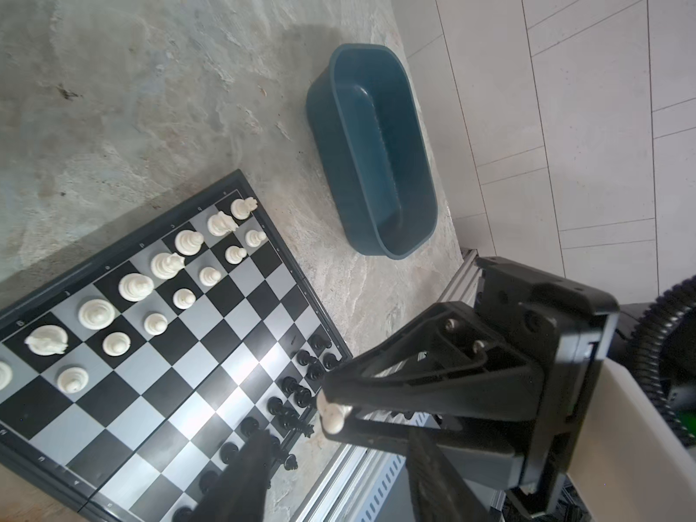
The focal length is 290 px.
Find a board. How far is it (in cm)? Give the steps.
Pixel: (117, 446)
Edge pixels: (73, 268), (199, 477)
Span in pixels = √((199 - 73)² + (477 - 268)²) = 244 px
Physical span ≈ 18.7 cm
Distance from the camera = focal length × physical span / span in pixels = 290 × 18.7 / 244 = 22.2 cm
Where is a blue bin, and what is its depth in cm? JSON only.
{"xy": [361, 105], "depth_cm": 44.5}
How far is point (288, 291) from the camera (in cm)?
32.1
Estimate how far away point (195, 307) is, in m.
0.255
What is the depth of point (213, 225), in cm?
26.1
